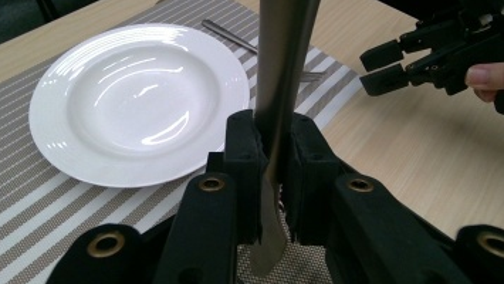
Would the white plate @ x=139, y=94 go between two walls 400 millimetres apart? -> yes
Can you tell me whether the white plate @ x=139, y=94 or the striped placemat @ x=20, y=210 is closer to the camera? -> the striped placemat
